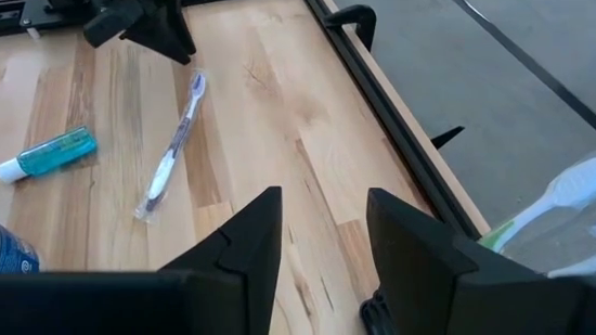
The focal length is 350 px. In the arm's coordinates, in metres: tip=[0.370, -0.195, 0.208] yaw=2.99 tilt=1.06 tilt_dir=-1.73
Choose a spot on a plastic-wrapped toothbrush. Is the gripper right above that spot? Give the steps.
Plastic-wrapped toothbrush: at (580, 200)
Going straight down, the gripper lands: below the image
Offset right in the image ≈ 0.119 m
Offset up in the image ≈ 0.025 m
Image right, in the arm's axes = (cos(yaw), sin(yaw)) = (cos(2.99), sin(2.99)) = (-0.989, 0.151)
Image up, in the arm's axes = (-sin(yaw), cos(yaw)) = (-0.151, -0.989)
Move = offset right * image right + offset up * image up = 0.119 * (-0.989, 0.151) + 0.025 * (-0.151, -0.989) = (-0.121, -0.007) m
Target = tip + move = (0.370, -0.195) + (-0.121, -0.007) = (0.249, -0.202) m
Distance to move = sqrt((-0.121)^2 + (-0.007)^2) = 0.121 m
Lined up (within 0.02 m)? 0.121 >= 0.02, so no
